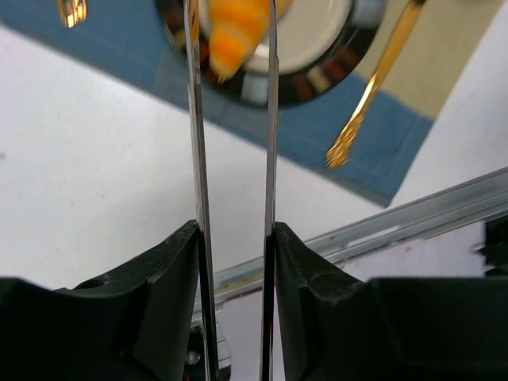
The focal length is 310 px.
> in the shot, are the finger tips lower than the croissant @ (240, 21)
Yes.
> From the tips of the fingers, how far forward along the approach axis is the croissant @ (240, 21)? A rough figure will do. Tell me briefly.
About 20 centimeters along the axis.
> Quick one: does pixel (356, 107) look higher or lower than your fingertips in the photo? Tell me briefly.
In the photo, pixel (356, 107) appears higher than the fingertips.
